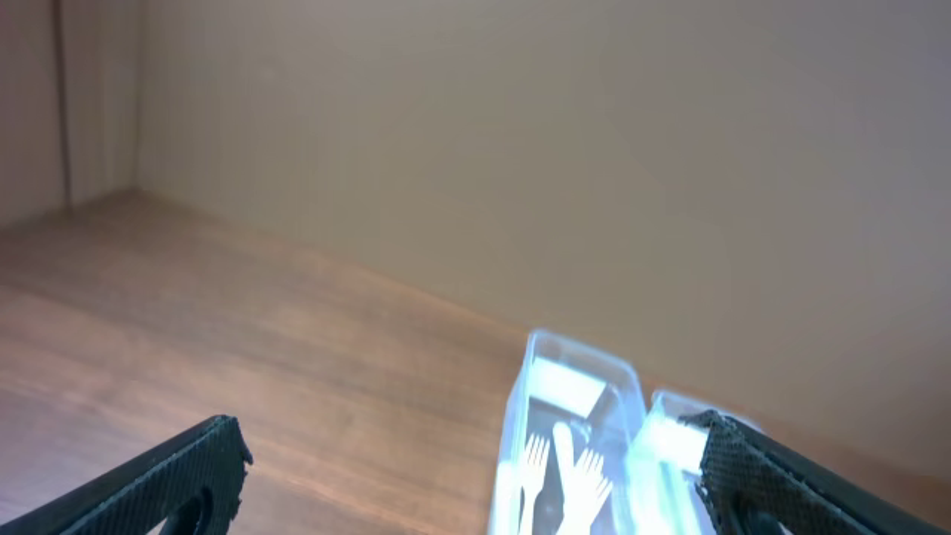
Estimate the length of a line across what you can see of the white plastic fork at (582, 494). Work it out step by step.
Real size ≈ 3.7 cm
Edge pixels: (570, 490), (604, 503)
Size in pixels = √((604 − 570)² + (503 − 490)²) = 36 px
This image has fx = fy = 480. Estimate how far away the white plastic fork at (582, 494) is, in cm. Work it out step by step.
Distance from the camera = focal length × real size ÷ size in pixels = 480 × 3.7 ÷ 36 = 49.3 cm
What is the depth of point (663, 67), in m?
0.554
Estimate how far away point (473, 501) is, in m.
0.449
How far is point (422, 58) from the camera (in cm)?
59.1
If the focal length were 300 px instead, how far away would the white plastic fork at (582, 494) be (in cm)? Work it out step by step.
Distance from the camera = focal length × real size ÷ size in pixels = 300 × 3.7 ÷ 36 = 30.8 cm
